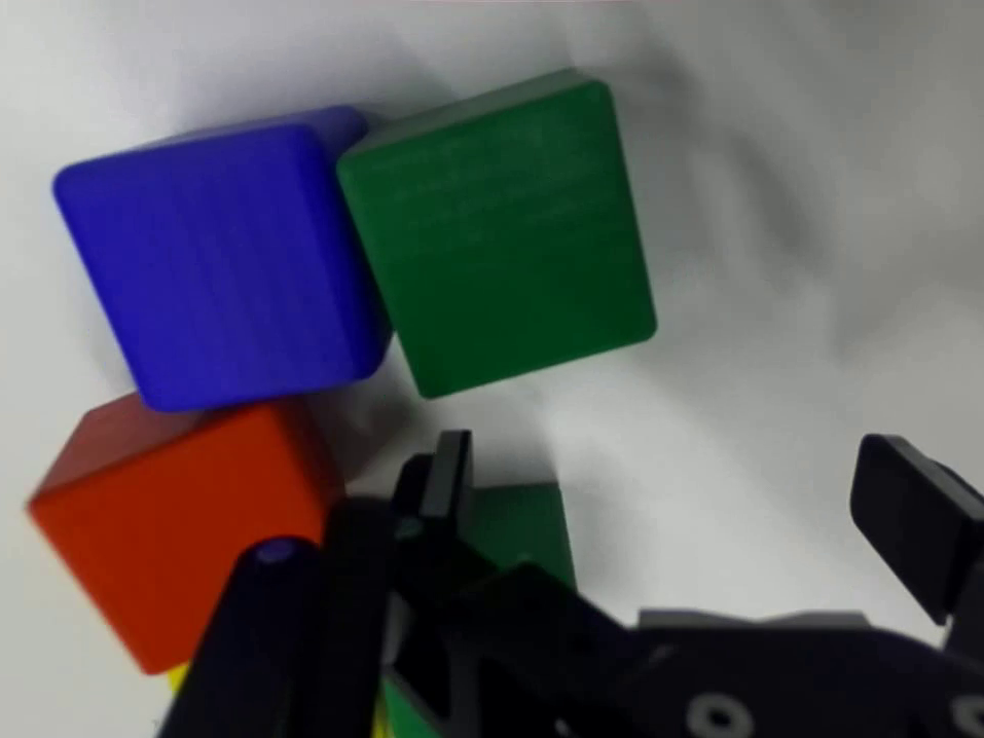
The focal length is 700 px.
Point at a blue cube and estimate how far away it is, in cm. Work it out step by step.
Pixel: (220, 268)
Edge pixels: (205, 133), (256, 400)
Span in the image = sqrt((256 - 205)^2 + (400 - 133)^2) = 272 px
Actual span ≈ 5.1 cm
Depth = focal length * actual span / span in the image = 700 * 5.1 / 272 = 13.1 cm
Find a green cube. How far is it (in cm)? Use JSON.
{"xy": [534, 529], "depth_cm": 19.3}
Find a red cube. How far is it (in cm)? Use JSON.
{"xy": [185, 536], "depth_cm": 15.6}
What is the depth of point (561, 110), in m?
0.122
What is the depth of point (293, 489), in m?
0.157
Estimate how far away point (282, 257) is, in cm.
13.0
